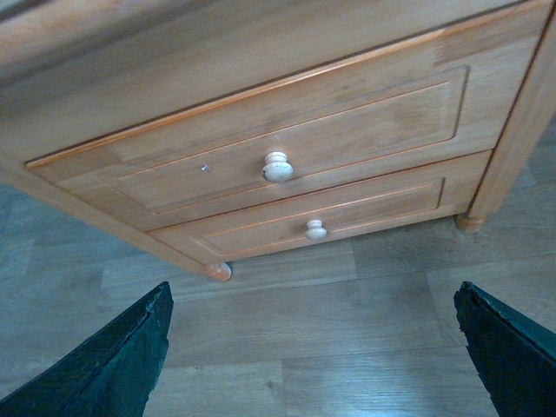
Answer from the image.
teleop check: sideways distance from claw to the knob at pixel column 276, row 171? Measure in m.
=> Left 0.010 m.
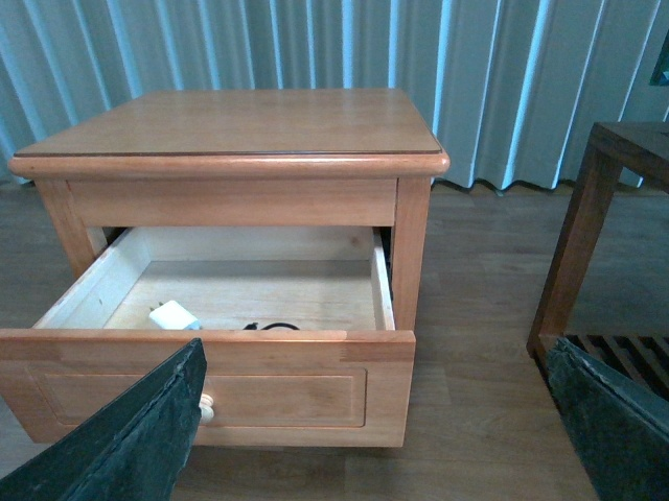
teleop check: sideways distance from claw to the drawer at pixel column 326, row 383? Measure in m.
=> Left 0.016 m.
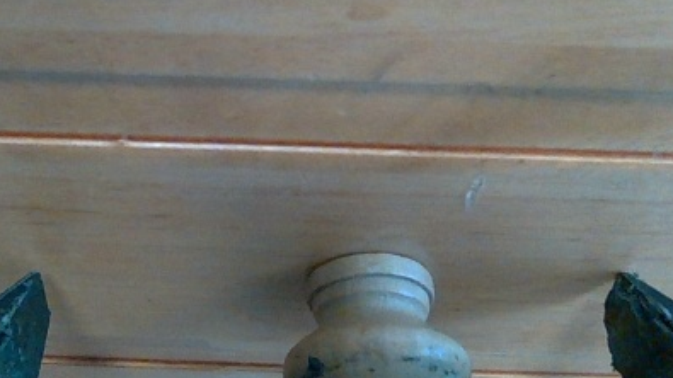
teleop check: sideways distance from claw to the knob at pixel column 372, row 368? Measure in m.
=> Right 0.006 m.
